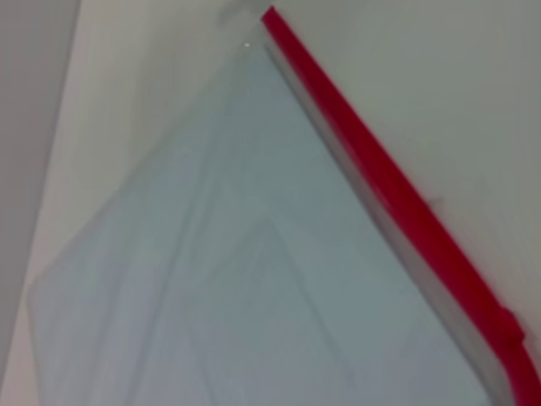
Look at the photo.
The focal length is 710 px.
Guess how far the spot at pixel [473, 101] is from the lens. I need it in inches. Reply in plain English.
The spot at pixel [473, 101] appears at a camera distance of 10.3 inches.
Which is the more distant of the spot at pixel [99, 392] and the spot at pixel [371, 310]? Reply in plain English.
Measured from the camera, the farther of the spot at pixel [99, 392] and the spot at pixel [371, 310] is the spot at pixel [99, 392].
does the spot at pixel [275, 24] exceed 6.9 inches in distance from the camera
Return a boolean.
true
